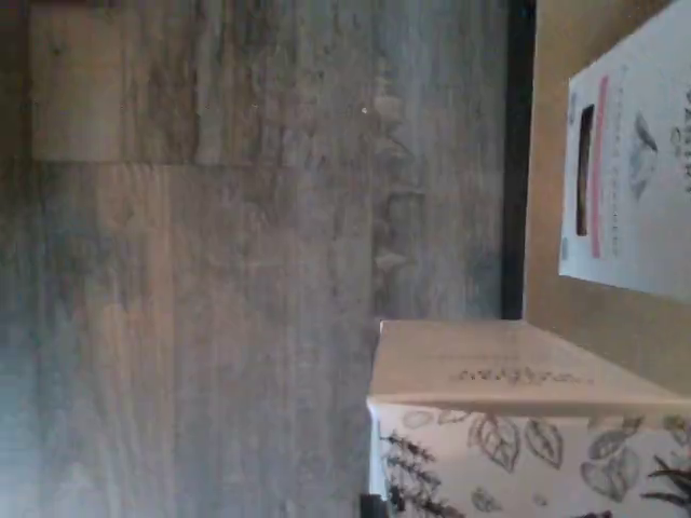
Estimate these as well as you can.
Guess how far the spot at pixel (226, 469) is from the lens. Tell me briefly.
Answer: 48.1 cm from the camera.
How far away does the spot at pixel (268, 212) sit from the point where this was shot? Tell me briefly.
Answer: About 46.7 cm from the camera.
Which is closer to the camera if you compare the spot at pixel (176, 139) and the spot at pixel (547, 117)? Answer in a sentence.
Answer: That would be the spot at pixel (547, 117).
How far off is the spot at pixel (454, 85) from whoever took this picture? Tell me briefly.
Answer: Approximately 46.6 cm.
